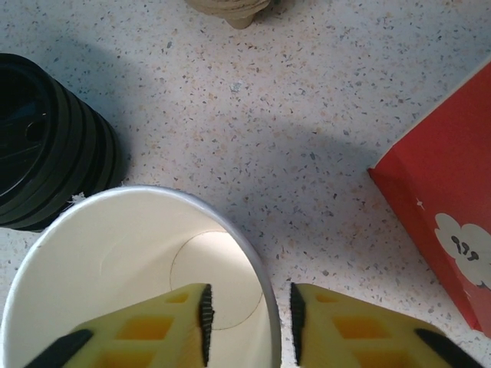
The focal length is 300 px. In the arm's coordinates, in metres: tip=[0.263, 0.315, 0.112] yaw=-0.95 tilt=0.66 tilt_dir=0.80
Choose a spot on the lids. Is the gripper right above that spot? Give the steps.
Lids: pixel (43, 145)
Going straight down, the gripper lands at: (272, 270)
Gap right in the image: about -0.105 m
Gap up in the image: about 0.064 m
Image right, in the arm's axes = (cos(yaw), sin(yaw)) = (cos(-0.95), sin(-0.95)) = (0.582, -0.813)
Image up, in the arm's axes = (-sin(yaw), cos(yaw)) = (0.813, 0.582)
Move = gap right * image right + gap up * image up = -0.105 * (0.582, -0.813) + 0.064 * (0.813, 0.582) = (-0.009, 0.123) m
Goal = tip + move = (0.263, 0.315) + (-0.009, 0.123) = (0.254, 0.438) m
Distance to move = sqrt((-0.009)^2 + 0.123^2) = 0.123 m
Lined up (within 0.02 m)? 0.123 >= 0.02, so no
